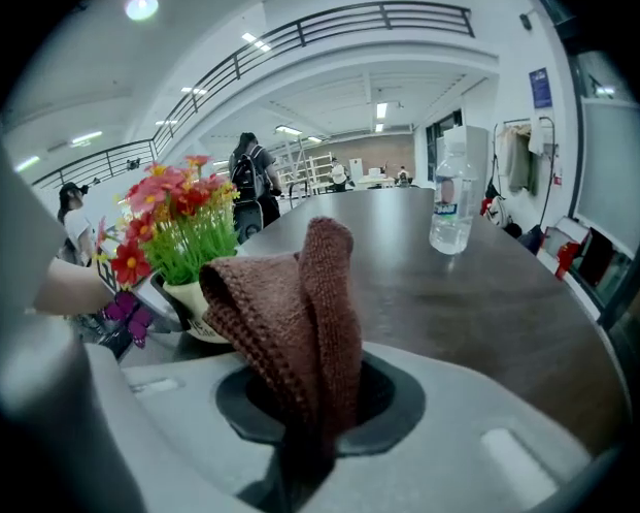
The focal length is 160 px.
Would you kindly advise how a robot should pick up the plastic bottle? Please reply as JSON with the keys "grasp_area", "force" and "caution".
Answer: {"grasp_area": "around the middle of the body", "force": "gentle but firm", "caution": "keep it upright and avoid squeezing the thin plastic"}
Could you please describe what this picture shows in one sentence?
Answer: A wide-angle view of a bright indoor space shows a brown cloth held by a gripper in front of a dark table, with potted flowers to the left and a clear bottle on the tabletop.
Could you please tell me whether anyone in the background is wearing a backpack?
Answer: Yes, one person is.
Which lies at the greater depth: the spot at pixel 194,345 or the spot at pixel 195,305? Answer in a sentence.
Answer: Of the spot at pixel 194,345 and the spot at pixel 195,305, the camera is farther from the spot at pixel 194,345.
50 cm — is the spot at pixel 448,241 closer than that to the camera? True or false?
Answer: True
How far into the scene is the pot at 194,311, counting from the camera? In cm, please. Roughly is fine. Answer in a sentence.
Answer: The pot at 194,311 lies at roughly 12 cm from the camera.
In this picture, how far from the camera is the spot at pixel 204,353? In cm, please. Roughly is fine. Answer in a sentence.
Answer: The z-distance from the camera to the spot at pixel 204,353 is 16 cm.
